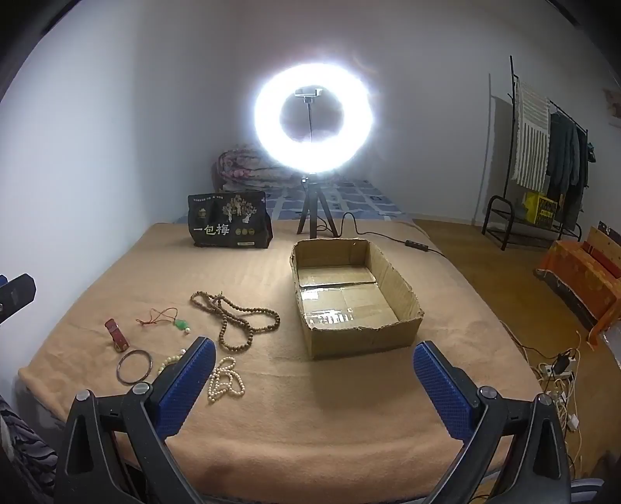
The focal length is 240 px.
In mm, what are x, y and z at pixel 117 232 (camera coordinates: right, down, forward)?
(-617, -119, 566)

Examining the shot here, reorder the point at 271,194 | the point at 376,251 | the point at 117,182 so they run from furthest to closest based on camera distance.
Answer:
the point at 271,194 > the point at 117,182 > the point at 376,251

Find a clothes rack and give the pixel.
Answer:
[543, 163]

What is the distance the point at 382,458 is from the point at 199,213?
676 mm

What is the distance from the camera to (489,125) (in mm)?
1432

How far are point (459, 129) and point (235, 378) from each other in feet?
7.472

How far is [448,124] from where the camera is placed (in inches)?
58.92

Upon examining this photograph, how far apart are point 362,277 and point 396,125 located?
5.437 feet

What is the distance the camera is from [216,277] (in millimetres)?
499

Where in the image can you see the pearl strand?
(226, 381)

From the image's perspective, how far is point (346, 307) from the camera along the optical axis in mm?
414

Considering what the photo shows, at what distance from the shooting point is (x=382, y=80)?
4.431 feet

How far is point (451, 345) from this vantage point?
1.085ft

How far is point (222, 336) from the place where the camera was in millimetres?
352

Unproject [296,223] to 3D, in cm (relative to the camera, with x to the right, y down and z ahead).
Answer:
(-5.3, -15.3, 79.0)

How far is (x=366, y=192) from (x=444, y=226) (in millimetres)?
949

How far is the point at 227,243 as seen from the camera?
626 mm

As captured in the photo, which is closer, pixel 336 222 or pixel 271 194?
pixel 336 222

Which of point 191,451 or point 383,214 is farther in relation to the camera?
point 383,214
